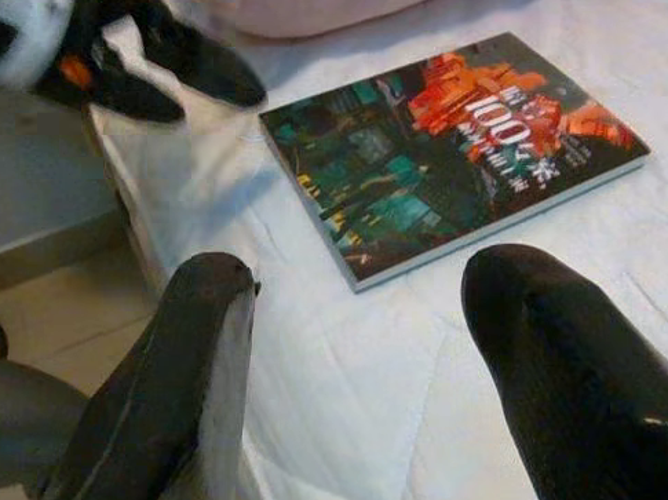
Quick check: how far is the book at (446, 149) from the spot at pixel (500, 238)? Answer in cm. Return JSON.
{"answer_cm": 6.8}
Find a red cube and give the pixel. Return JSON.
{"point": null}
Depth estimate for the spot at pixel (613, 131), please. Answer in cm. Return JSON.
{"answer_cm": 34.1}
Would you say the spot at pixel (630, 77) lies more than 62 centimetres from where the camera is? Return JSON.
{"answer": false}
